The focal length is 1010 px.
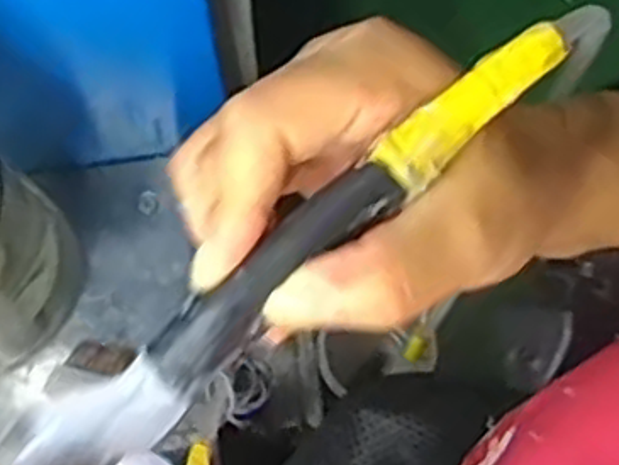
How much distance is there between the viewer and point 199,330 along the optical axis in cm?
23.2

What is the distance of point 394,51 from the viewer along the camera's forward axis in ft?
0.79

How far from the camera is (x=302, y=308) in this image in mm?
230

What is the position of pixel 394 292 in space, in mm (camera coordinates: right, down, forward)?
(19, 13, 228)

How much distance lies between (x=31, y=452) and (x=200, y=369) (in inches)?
1.64

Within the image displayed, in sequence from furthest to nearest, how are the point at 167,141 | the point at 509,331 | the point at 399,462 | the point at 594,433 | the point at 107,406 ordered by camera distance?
the point at 167,141
the point at 399,462
the point at 509,331
the point at 594,433
the point at 107,406

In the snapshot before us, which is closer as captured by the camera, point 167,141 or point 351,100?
point 351,100

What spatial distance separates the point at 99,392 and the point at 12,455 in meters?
0.02

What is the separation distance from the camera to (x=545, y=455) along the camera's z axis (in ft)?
0.97

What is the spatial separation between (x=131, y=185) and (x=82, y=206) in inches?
1.35

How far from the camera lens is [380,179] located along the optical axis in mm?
233

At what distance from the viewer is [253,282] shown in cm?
23.0

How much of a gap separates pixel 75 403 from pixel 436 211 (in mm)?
93

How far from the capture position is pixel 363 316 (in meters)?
0.23

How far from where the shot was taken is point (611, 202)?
0.30 metres

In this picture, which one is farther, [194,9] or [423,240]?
[194,9]

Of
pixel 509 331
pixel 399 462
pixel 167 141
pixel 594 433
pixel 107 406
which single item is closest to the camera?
pixel 107 406

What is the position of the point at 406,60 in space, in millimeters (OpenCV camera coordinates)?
(23, -41, 240)

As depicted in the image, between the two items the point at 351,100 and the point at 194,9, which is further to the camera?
the point at 194,9

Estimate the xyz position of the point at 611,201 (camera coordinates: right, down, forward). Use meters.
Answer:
(0.089, -0.009, 0.302)

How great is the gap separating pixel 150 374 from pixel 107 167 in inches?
16.15

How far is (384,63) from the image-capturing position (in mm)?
237

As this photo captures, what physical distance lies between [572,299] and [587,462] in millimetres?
68
